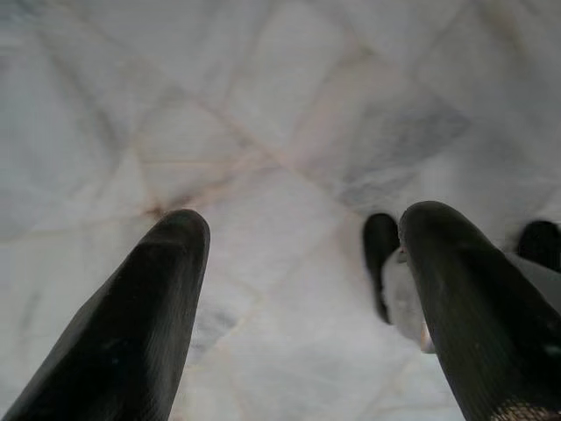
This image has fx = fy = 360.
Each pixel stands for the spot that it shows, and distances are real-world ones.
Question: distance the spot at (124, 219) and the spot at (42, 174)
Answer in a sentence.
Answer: I'd say 28.5 cm.

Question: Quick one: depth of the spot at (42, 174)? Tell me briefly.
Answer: About 82.9 cm from the camera.

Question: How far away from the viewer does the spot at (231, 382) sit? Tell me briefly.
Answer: Somewhere near 67.6 cm.

